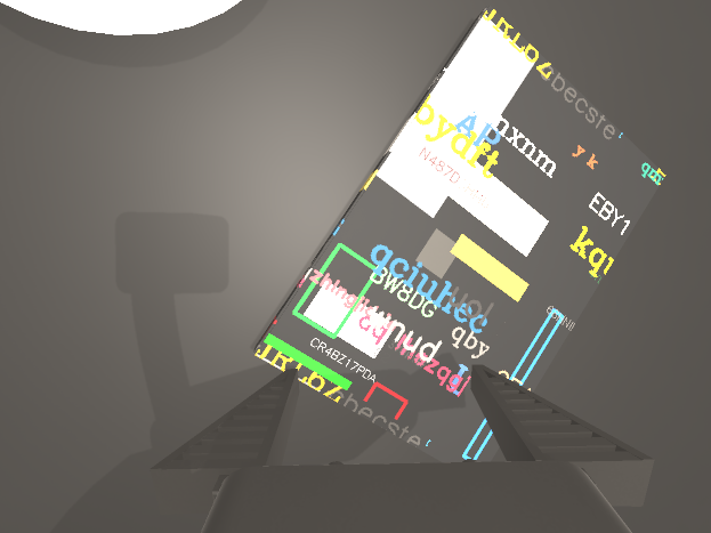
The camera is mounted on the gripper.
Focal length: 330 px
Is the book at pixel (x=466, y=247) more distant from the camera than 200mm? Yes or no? No.
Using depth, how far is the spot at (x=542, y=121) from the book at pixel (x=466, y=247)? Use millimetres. 73mm.
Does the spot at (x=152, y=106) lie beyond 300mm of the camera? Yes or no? No.
